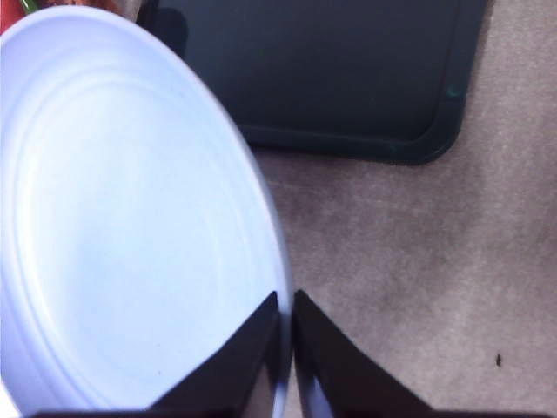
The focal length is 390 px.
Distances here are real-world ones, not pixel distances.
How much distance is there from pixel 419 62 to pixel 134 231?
0.18 metres

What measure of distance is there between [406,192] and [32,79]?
7.20 inches

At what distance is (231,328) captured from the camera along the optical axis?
0.465ft

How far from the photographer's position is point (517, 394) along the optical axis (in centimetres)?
18.0

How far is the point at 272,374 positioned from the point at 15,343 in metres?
0.17

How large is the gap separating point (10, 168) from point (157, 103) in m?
0.10

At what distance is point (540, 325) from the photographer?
181 mm

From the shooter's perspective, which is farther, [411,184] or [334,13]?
[334,13]

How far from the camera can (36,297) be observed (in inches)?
7.76

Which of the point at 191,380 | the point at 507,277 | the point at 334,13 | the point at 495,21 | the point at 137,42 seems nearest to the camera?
the point at 191,380

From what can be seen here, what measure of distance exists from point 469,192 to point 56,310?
0.705 ft

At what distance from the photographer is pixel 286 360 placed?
107 millimetres

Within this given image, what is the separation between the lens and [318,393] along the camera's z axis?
76 millimetres

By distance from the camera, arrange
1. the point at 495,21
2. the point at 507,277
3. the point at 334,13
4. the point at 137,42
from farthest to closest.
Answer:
the point at 334,13 > the point at 495,21 > the point at 507,277 > the point at 137,42

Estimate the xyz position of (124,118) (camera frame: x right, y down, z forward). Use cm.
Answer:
(-6.2, -3.4, 15.3)

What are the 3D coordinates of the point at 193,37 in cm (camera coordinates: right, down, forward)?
(-7.2, -13.2, 30.7)

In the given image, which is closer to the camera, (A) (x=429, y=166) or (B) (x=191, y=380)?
(B) (x=191, y=380)

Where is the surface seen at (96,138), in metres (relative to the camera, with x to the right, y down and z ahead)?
(-0.079, -0.029, 0.164)

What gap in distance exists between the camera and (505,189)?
196mm

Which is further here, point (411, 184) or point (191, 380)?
point (411, 184)

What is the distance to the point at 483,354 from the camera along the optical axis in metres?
0.19

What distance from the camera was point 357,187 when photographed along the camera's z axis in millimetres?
230

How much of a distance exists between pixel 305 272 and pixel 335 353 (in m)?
0.15
